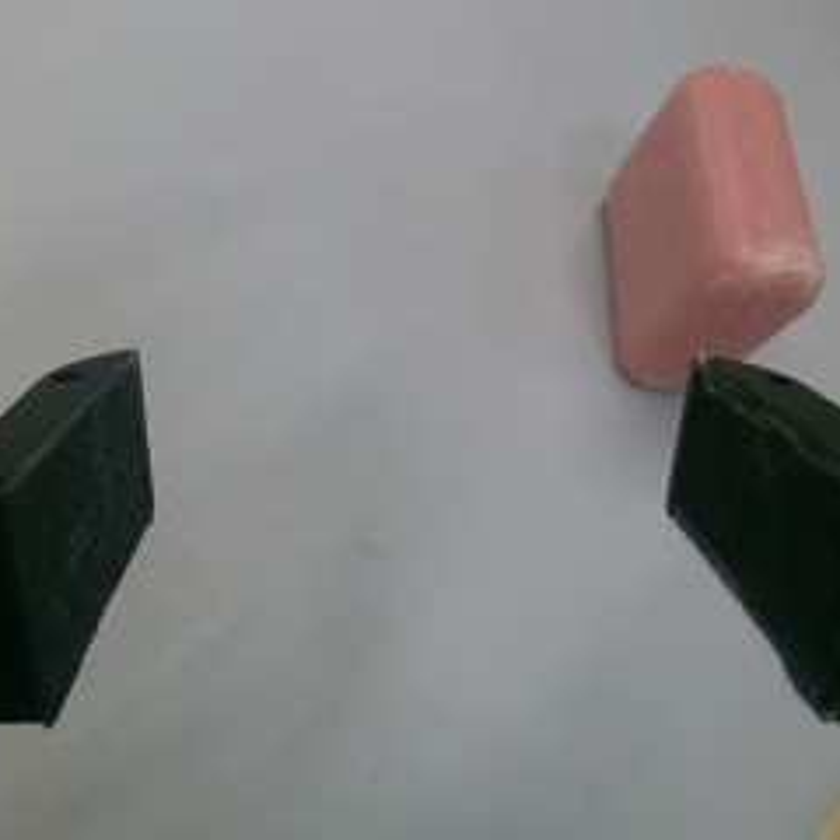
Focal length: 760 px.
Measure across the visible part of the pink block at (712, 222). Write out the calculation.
Physical size ≈ 5.7 cm
Opposite edges: (606, 251), (806, 198)
Size in the image = √((806 − 606)² + (251 − 198)²) = 207 px
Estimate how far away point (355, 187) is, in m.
0.230
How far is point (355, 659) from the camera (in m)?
0.167
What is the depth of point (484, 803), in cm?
15.9
